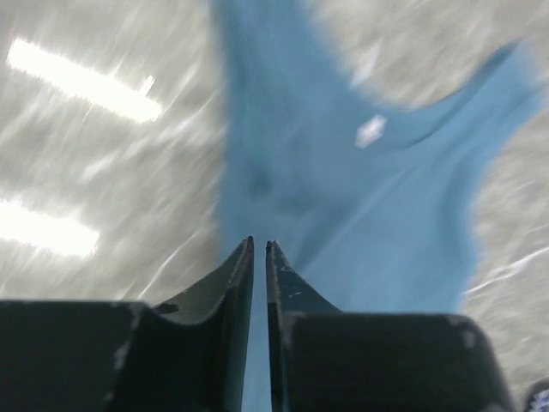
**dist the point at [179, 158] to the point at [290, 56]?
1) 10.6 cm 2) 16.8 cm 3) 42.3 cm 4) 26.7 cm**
1)

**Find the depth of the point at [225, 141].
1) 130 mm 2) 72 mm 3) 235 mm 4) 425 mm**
3)

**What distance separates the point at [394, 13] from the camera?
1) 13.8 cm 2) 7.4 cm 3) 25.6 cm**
3)

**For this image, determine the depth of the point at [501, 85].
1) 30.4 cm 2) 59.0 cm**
1)

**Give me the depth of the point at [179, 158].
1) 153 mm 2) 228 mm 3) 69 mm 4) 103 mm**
2)

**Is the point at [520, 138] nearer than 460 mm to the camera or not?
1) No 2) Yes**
2)

